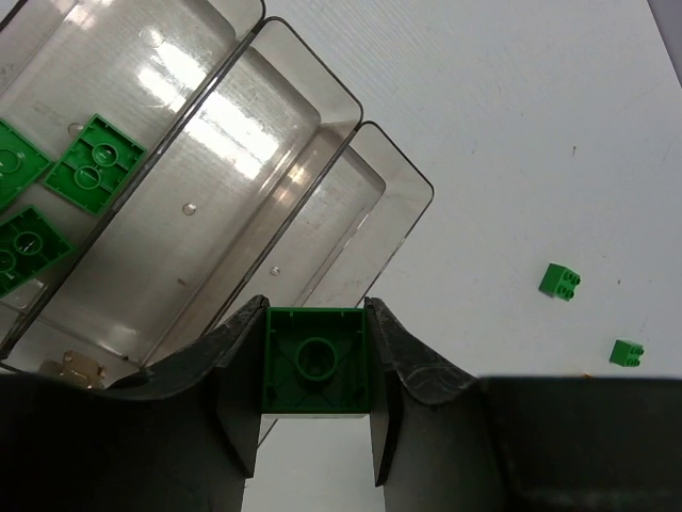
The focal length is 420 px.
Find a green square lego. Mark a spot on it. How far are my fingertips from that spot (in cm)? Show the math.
Where the fingertips would meet: pixel (318, 307), depth ≈ 14.9 cm
Green square lego: pixel (315, 347), depth ≈ 13.1 cm
Ahead = object depth − fingertip depth = 13.1 − 14.9 = -1.8 cm
Right of the fingertips ≈ 0.0 cm
Down from the fingertips ≈ 1.1 cm
Distance = √(ahead² + right² + down²) = √((-1.8)² + 0.0² + 1.1²) = 2.1 cm
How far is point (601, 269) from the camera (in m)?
0.51
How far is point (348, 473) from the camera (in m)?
0.40
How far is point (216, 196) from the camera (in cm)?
28.9
